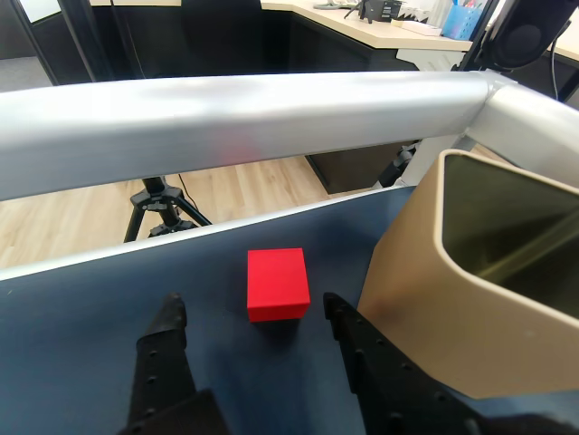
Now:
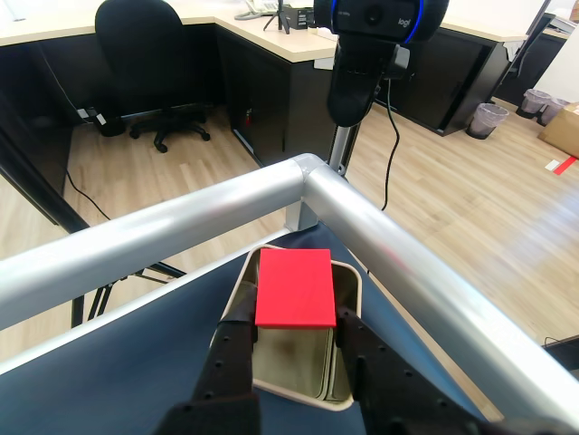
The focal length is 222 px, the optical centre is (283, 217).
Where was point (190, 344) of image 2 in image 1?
hidden
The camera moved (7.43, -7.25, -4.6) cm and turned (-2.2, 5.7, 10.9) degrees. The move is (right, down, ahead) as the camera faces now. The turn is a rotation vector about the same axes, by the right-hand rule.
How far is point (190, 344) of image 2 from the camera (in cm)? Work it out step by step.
In image 1: hidden, so can't triangulate
Estimated depth ≈ 18.0 cm
